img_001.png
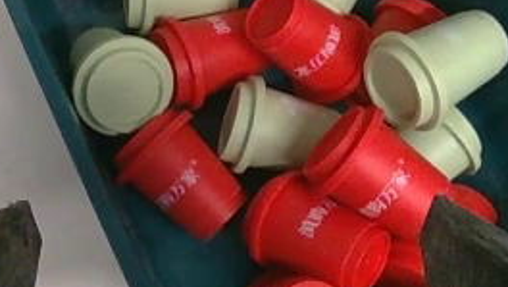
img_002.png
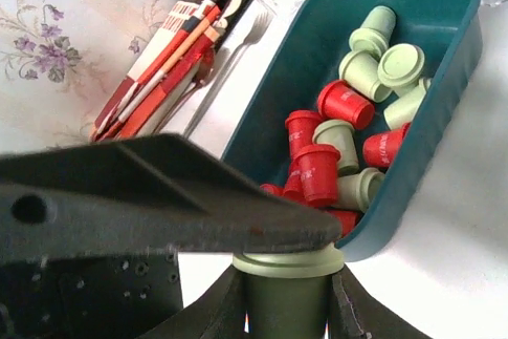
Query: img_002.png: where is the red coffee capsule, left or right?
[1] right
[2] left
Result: [1] right
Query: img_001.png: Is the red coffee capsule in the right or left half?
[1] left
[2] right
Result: [1] left
